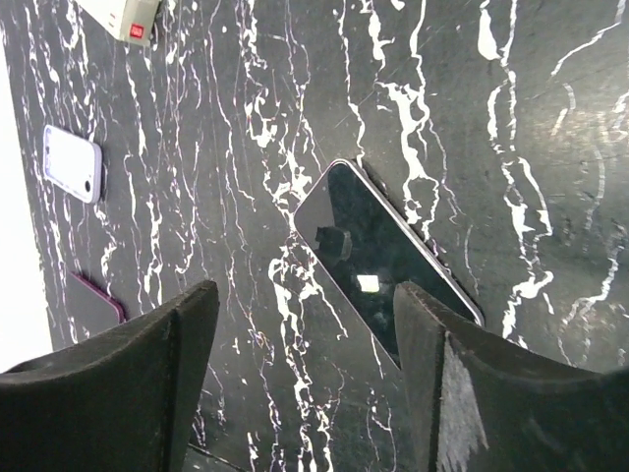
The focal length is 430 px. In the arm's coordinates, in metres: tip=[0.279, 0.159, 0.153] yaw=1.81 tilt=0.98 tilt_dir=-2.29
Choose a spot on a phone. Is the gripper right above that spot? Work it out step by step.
Phone: at (372, 255)
Where the gripper would land: (461, 246)
Gap right in the picture ~ -0.056 m
Gap up in the picture ~ -0.009 m
Picture right, in the arm's axes = (cos(yaw), sin(yaw)) = (cos(1.81), sin(1.81)) = (-0.237, 0.972)
Picture up, in the arm's axes = (-sin(yaw), cos(yaw)) = (-0.972, -0.237)
Move = gap right * picture right + gap up * picture up = -0.056 * (-0.237, 0.972) + (-0.009) * (-0.972, -0.237) = (0.022, -0.052) m
Goal = tip + move = (0.279, 0.159) + (0.022, -0.052) = (0.301, 0.107) m
Length of the move = sqrt(0.022**2 + (-0.052)**2) = 0.056 m
Lined up (within 0.02 m)? 0.056 >= 0.02, so no
